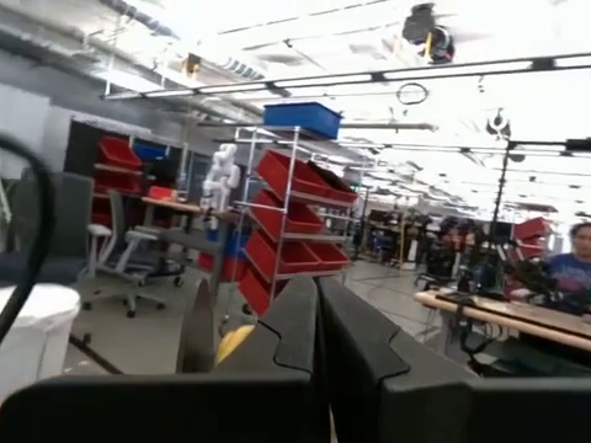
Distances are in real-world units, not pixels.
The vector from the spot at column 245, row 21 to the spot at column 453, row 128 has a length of 2.87 metres.
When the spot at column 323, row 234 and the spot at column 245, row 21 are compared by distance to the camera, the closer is the spot at column 323, row 234.
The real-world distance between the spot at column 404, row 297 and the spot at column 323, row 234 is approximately 2.17 metres.
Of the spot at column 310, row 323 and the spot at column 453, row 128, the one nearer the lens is the spot at column 310, row 323.
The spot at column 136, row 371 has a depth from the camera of 2.36 metres.
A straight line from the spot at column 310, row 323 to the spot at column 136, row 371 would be 2.63 metres long.
